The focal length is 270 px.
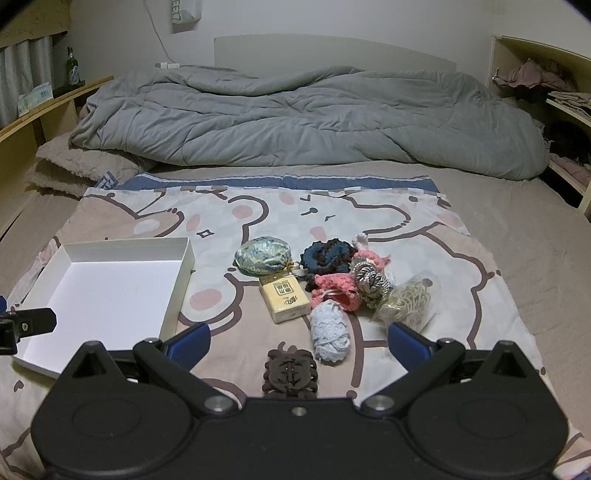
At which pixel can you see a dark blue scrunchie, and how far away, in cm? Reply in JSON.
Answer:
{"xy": [327, 255], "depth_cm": 40.4}

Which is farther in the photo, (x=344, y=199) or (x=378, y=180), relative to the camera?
(x=378, y=180)

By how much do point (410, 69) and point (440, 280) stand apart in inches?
42.88

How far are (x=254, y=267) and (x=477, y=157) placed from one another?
830 millimetres

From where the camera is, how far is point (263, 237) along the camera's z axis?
483mm

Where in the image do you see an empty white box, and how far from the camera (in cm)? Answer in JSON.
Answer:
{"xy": [103, 292], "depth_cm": 38.8}

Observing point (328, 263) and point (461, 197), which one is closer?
point (328, 263)

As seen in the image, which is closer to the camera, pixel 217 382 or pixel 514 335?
pixel 217 382

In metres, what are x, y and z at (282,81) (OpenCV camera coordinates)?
(-0.077, -0.682, 0.912)

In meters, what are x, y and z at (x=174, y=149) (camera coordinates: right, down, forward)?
(-0.371, -0.311, 0.697)

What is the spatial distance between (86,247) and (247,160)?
19.42 inches

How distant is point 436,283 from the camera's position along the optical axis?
423 mm

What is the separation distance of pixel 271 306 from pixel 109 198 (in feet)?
1.739

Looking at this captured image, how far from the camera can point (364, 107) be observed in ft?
2.576

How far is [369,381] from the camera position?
30.6 cm

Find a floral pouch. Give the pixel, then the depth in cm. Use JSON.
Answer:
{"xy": [263, 256], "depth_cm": 43.1}

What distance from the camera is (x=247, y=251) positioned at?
0.439m

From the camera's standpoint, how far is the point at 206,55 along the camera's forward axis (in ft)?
3.100

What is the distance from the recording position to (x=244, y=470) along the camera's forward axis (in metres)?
0.037

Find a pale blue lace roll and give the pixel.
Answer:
(330, 332)

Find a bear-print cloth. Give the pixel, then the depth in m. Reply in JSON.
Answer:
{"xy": [462, 266], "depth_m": 0.447}

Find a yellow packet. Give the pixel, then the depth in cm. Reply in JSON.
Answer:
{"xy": [284, 299], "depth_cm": 37.2}

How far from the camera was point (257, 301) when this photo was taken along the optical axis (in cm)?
39.8
